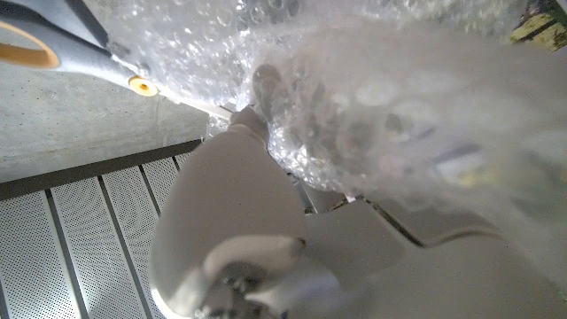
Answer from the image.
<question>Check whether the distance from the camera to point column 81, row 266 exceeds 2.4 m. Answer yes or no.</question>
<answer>no</answer>
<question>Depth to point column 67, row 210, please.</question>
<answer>Roughly 1.018 m.</answer>
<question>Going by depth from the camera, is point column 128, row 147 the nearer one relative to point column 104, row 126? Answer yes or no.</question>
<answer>no</answer>
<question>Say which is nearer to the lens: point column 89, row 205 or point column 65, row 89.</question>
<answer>Looks like point column 65, row 89.</answer>
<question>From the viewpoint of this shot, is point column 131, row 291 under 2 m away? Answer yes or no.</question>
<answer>yes</answer>
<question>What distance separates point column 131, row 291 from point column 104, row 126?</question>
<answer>Roughly 0.776 m.</answer>
